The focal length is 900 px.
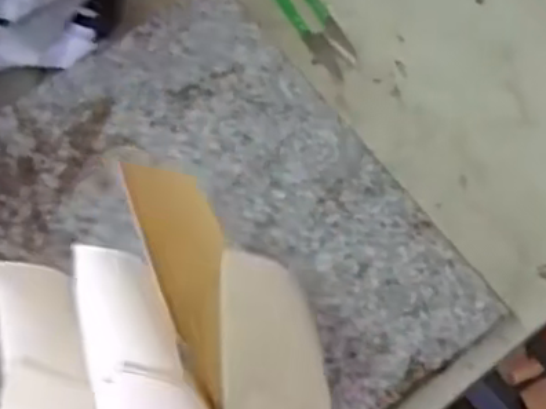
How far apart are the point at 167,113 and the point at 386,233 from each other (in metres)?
0.163

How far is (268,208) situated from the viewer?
56.2 cm

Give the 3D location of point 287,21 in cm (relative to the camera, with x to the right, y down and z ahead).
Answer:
(1.0, -12.7, 63.3)

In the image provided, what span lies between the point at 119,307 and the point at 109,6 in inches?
10.67

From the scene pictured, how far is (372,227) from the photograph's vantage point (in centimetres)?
55.7

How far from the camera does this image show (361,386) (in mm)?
517

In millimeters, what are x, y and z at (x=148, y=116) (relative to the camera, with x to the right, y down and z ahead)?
(-81, -57, 591)

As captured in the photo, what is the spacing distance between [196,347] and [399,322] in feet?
0.585

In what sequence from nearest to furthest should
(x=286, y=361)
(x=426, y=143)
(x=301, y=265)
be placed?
1. (x=286, y=361)
2. (x=301, y=265)
3. (x=426, y=143)

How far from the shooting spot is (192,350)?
1.270 feet

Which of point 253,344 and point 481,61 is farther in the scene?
point 481,61

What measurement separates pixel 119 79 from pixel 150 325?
26.4 cm

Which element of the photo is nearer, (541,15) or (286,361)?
(286,361)

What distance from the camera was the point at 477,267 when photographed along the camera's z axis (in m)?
0.572

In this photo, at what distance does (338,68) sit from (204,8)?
10.0 centimetres

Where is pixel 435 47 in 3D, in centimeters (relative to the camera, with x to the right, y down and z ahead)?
(11.4, -11.0, 63.8)

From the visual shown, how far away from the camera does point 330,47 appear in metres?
0.628

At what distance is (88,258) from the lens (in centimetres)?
39.6

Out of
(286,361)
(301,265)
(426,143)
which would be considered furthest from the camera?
(426,143)

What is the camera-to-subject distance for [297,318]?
1.327 ft

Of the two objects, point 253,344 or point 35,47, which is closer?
point 253,344

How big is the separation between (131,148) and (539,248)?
0.883 feet

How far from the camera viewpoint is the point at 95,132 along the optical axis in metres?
0.583
